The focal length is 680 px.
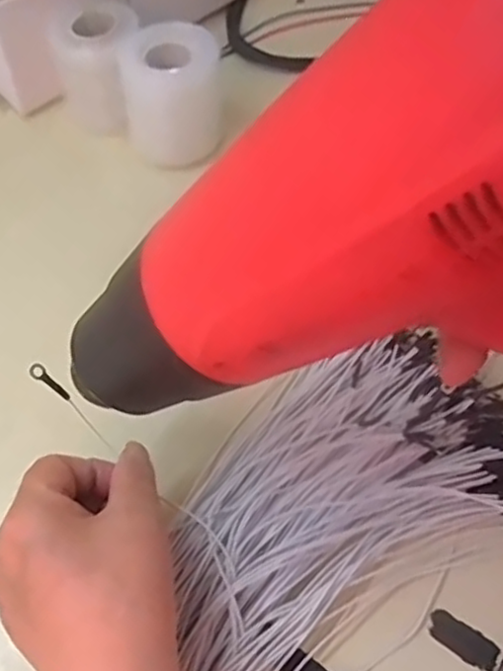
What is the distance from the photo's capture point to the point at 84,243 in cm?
45.0

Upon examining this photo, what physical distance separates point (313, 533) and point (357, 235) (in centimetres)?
18.7

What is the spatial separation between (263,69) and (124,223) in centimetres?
17.1

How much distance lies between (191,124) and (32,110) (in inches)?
5.14

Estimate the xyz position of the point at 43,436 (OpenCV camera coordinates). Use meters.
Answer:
(-0.115, 0.056, 0.365)

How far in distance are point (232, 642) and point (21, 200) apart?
13.04 inches

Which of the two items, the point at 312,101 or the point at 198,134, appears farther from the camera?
the point at 198,134

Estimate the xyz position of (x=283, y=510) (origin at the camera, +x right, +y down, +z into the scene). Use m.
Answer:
(0.015, 0.083, 0.315)

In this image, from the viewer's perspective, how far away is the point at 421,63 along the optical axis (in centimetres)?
14.5

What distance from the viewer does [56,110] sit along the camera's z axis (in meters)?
0.503

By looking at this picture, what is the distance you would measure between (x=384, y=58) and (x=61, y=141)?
38.9cm

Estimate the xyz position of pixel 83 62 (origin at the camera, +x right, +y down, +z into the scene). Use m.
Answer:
(-0.111, -0.175, 0.461)

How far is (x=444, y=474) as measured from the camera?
0.341 meters

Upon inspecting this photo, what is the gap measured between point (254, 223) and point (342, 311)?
0.032 m

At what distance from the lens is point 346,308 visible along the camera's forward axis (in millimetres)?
179

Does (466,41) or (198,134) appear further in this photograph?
(198,134)

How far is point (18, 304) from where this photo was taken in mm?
418

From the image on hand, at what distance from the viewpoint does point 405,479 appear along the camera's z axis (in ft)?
1.106

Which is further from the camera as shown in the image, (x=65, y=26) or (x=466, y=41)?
(x=65, y=26)

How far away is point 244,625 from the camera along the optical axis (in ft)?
0.924

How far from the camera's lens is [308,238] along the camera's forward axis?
6.73 inches

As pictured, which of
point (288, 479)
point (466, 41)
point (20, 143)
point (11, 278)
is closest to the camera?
point (466, 41)

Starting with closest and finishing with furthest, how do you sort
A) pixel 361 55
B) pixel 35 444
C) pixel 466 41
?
pixel 466 41 → pixel 361 55 → pixel 35 444
